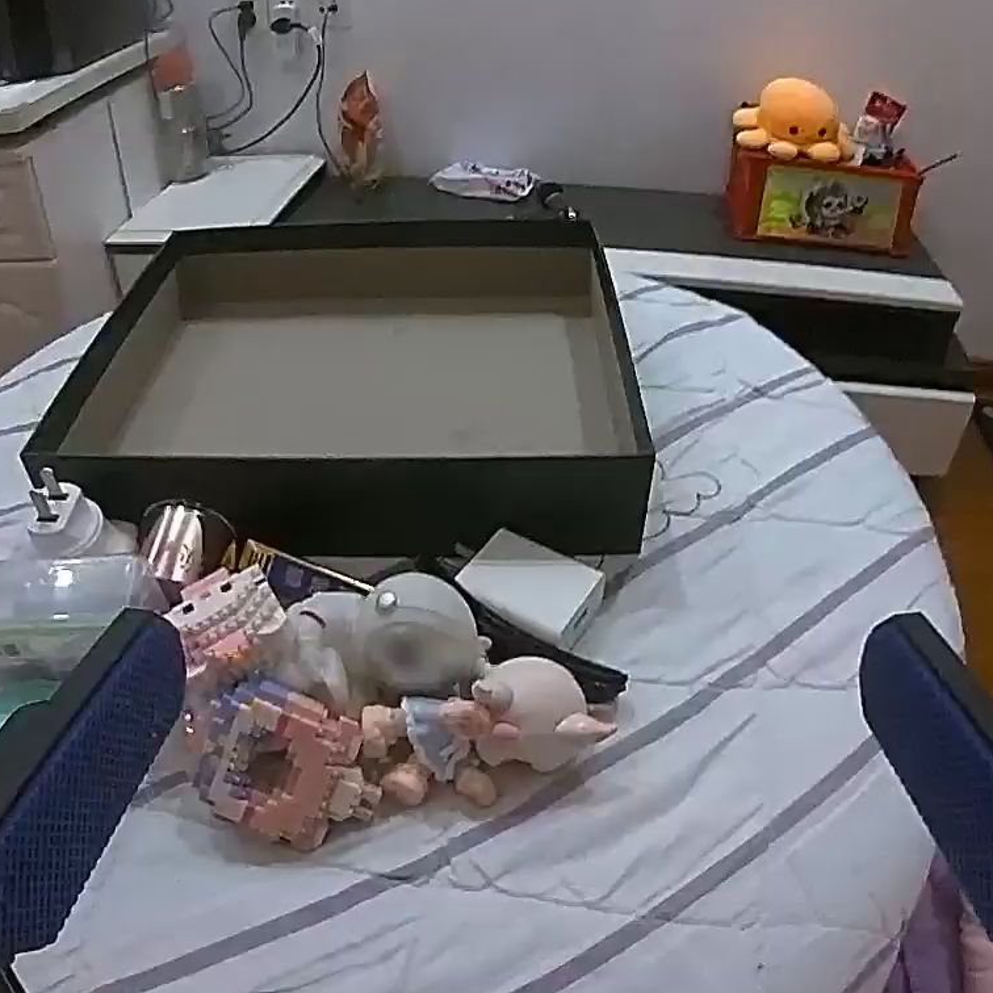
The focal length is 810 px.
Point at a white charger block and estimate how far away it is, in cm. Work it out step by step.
Position in the image: (520, 579)
Edge pixels: (470, 560), (593, 613)
Size in pixels = √((593 − 470)² + (613 − 560)²) = 134 px
Actual size ≈ 5.4 cm
Distance = focal length × actual size ÷ size in pixels = 810 × 5.4 ÷ 134 = 32.6 cm
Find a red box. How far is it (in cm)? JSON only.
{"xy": [776, 200], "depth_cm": 130.7}
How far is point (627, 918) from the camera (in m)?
0.214
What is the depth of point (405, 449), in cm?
40.7
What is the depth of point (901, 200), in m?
1.274
